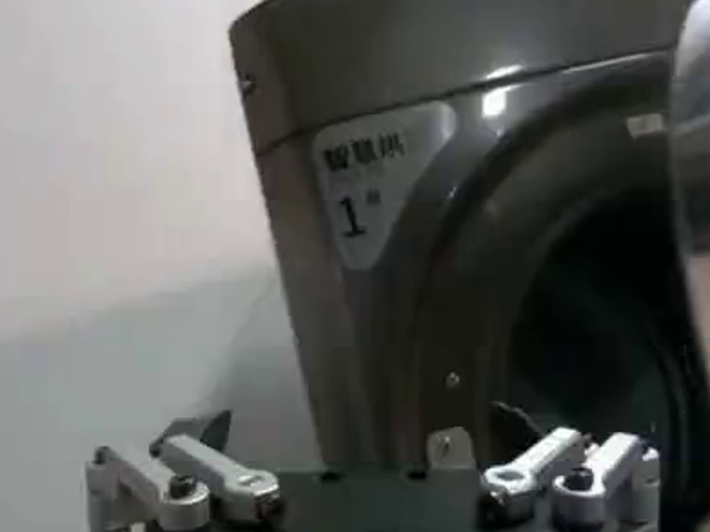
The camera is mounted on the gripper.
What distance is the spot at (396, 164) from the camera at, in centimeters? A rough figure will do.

50 cm.

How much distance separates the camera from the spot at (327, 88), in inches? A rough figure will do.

20 in.

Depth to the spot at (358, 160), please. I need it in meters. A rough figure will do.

0.50 m.

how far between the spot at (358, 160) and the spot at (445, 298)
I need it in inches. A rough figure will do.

5 in.

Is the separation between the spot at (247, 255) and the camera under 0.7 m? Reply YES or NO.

NO.

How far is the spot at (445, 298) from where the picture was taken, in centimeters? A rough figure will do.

47 cm.

